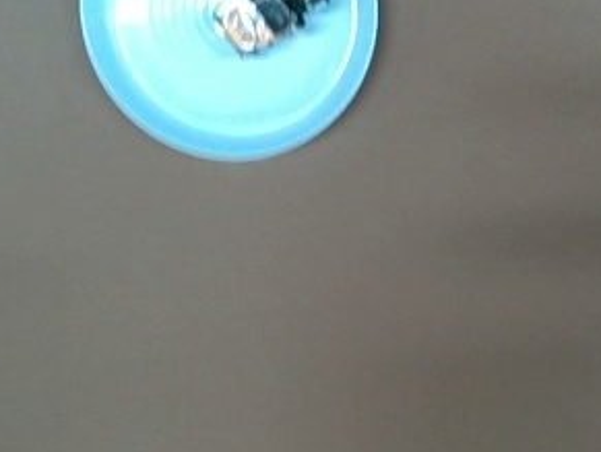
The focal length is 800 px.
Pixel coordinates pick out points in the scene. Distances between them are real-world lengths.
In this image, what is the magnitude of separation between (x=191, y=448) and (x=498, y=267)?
259 mm

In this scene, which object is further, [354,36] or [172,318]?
[172,318]

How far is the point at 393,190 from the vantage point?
0.546 meters

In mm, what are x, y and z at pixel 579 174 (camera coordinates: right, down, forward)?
(192, -36, 530)

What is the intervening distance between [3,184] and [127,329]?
0.417 ft

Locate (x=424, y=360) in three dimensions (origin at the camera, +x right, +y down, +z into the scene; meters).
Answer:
(0.089, 0.096, 0.572)

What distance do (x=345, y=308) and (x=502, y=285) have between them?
112 millimetres

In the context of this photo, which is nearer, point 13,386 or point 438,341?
point 438,341

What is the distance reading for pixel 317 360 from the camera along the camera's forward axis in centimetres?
58.0

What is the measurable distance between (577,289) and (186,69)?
0.306 metres

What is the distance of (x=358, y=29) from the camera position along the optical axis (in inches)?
20.11

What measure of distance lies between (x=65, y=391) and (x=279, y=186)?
0.214 meters

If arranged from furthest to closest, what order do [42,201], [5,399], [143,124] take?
[5,399] → [42,201] → [143,124]

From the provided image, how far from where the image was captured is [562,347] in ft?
1.835

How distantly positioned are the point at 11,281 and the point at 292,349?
0.646 ft

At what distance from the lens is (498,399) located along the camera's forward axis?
573mm

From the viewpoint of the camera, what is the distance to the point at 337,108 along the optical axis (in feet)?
1.709

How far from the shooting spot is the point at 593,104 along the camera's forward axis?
0.517 meters

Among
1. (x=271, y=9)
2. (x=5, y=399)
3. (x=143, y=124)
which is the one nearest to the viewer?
(x=271, y=9)

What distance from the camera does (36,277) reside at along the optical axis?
585 mm

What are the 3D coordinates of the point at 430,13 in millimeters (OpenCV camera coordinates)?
(85, -140, 516)

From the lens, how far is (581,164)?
1.731ft

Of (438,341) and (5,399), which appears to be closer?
(438,341)
